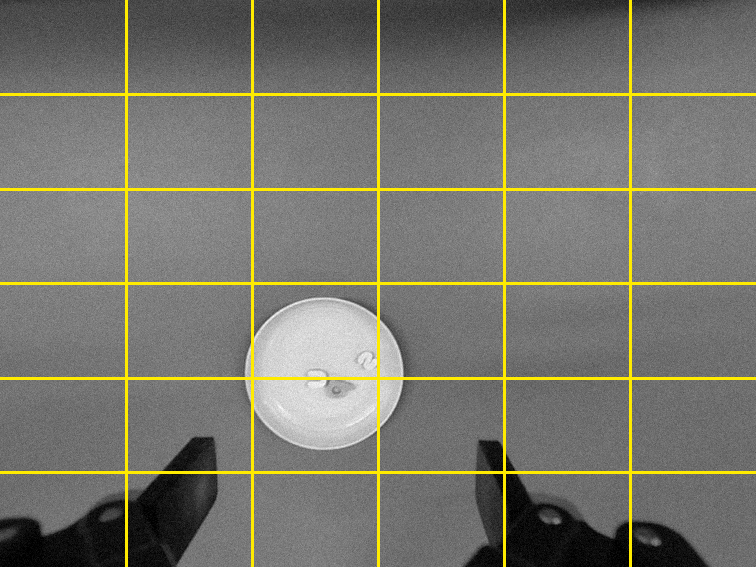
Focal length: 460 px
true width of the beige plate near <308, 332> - 0.20m
